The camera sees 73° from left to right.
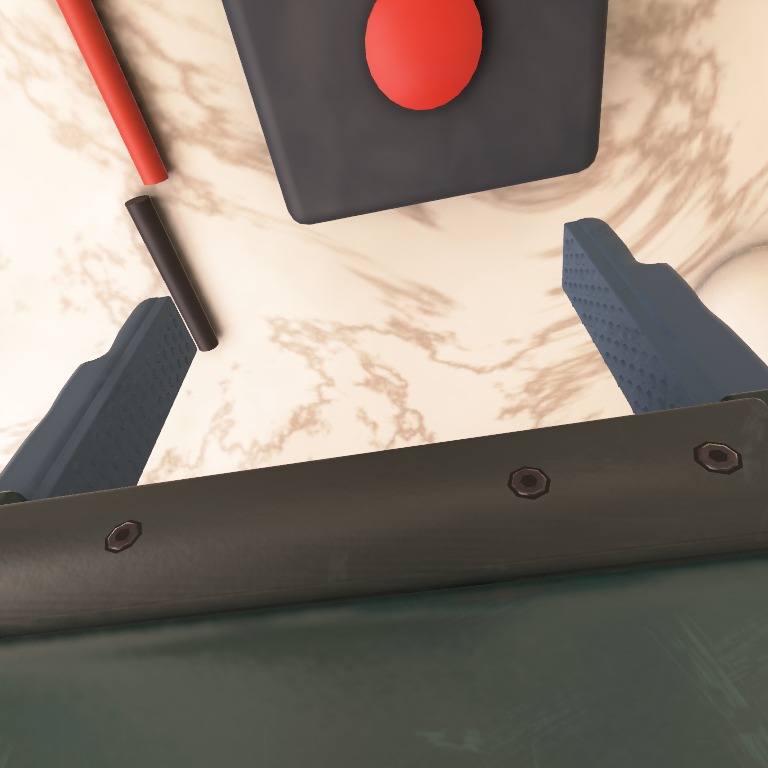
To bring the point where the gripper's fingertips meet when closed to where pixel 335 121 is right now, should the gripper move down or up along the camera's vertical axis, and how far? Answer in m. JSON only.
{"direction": "up", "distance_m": 0.108}

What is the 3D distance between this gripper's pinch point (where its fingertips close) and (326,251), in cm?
27.3

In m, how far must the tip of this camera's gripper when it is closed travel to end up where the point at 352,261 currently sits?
0.28

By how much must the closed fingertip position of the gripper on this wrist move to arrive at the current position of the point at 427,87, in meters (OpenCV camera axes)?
(0.026, -0.113, 0.095)

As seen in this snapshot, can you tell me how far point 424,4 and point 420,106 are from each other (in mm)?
41

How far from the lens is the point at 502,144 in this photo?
27.6 cm

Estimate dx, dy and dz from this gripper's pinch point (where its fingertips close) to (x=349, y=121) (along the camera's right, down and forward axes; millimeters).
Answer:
(-13, -109, 118)

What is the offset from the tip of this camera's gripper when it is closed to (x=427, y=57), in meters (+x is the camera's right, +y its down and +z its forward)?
(0.025, -0.121, 0.086)

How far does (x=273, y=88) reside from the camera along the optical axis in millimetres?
258

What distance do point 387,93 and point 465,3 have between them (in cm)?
4.9

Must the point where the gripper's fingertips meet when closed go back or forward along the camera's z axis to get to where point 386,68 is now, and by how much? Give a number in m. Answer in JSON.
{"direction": "forward", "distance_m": 0.091}

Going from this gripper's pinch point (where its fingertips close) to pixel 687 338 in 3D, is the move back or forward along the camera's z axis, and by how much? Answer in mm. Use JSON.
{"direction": "back", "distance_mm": 58}

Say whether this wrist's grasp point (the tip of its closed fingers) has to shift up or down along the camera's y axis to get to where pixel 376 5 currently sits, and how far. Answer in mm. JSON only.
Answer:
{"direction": "up", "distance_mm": 140}

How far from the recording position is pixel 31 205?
15.06 inches

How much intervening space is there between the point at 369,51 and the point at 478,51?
1.99 inches

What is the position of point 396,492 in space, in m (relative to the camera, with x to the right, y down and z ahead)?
(0.002, 0.013, 0.063)

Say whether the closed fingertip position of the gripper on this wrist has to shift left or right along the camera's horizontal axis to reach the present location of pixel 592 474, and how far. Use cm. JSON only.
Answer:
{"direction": "right", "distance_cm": 2.9}

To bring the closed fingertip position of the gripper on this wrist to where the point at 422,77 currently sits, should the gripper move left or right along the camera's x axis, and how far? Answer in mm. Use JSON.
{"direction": "right", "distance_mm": 23}

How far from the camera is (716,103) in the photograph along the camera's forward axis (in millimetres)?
347

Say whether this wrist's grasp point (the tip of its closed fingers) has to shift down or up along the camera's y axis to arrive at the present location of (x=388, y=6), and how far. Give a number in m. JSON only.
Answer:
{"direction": "up", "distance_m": 0.138}
